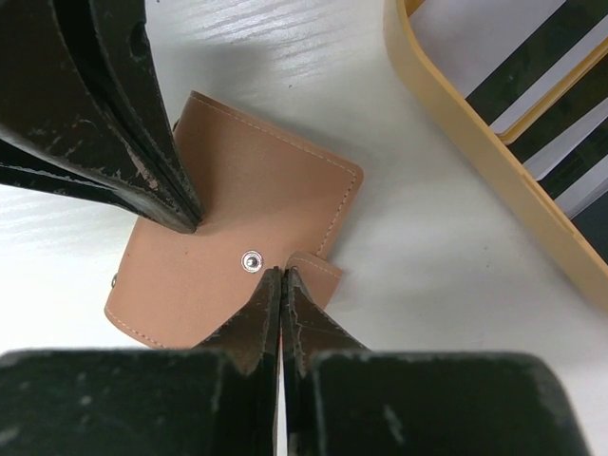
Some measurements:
> Depth of the spot at [357, 23] from the viewer? Tell me briefly.
It's about 0.16 metres away.
> Depth of the spot at [524, 64] from the viewer? Tell me briefly.
It's about 0.14 metres away.
> Depth of the spot at [126, 346] from the viewer? Tell me briefly.
It's about 0.19 metres away.
